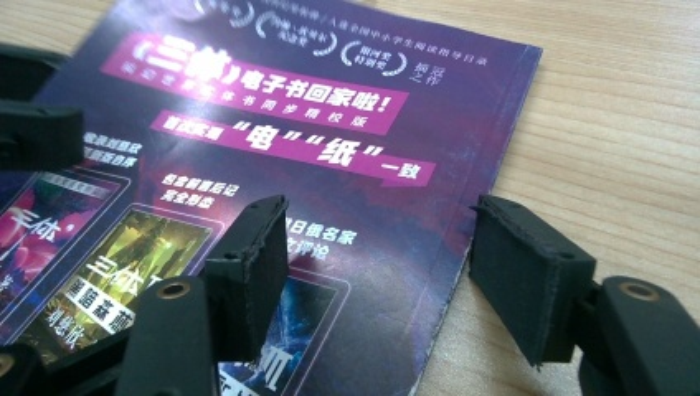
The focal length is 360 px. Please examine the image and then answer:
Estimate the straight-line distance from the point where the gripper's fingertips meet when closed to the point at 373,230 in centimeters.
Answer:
0.4

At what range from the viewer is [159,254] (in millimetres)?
117

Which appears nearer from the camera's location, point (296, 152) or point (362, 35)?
point (296, 152)

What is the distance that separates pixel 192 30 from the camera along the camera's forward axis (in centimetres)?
17.1

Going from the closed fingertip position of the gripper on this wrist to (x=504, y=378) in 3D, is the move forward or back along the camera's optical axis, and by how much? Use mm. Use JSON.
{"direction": "back", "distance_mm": 19}

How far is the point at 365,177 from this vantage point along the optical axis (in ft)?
0.40

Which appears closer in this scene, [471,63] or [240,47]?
[471,63]

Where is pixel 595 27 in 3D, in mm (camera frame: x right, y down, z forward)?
(108, -75, 156)

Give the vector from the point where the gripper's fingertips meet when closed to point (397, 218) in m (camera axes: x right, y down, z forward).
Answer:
(0.006, 0.000, 0.000)

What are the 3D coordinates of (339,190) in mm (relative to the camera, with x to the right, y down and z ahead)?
(-3, -2, 121)

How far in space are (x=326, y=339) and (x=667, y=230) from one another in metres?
0.10

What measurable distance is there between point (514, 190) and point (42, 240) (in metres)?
0.17

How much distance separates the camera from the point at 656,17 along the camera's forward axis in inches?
6.05

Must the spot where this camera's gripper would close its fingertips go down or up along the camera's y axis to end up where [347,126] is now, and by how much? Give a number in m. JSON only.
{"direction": "up", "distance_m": 0.034}

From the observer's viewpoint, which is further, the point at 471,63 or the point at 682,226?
the point at 471,63

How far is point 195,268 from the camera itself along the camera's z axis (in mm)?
97

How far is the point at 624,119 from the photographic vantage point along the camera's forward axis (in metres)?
0.13

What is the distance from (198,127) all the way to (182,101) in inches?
0.74

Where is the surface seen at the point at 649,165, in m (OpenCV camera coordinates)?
(0.099, -0.011, 0.118)

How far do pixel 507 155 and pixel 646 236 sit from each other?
47 mm

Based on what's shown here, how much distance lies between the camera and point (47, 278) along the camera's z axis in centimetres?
11.9

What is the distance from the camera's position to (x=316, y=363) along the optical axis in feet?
0.31

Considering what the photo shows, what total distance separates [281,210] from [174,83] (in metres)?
0.11

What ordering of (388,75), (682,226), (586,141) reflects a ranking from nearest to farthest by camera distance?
(682,226)
(586,141)
(388,75)

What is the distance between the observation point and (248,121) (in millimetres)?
145

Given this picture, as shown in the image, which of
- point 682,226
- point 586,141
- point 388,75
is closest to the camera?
point 682,226

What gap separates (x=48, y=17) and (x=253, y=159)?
242mm
